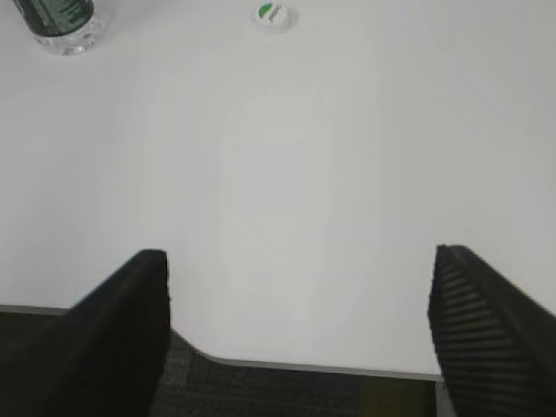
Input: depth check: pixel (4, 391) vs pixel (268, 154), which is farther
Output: Pixel (268, 154).
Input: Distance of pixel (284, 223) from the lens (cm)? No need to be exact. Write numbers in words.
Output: Thirty-five centimetres.
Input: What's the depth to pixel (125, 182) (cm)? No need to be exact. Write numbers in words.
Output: Thirty-eight centimetres.
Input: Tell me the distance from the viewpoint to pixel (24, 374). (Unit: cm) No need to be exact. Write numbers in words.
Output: Eight centimetres.
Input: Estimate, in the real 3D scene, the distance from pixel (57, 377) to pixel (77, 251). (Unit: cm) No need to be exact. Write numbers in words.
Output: Twenty-nine centimetres.
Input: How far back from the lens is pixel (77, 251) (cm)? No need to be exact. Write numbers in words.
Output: Thirty-five centimetres.
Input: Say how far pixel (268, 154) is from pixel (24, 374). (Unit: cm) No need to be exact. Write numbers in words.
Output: Thirty-one centimetres.
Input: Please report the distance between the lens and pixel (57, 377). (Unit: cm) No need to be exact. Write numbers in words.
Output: Eight centimetres.
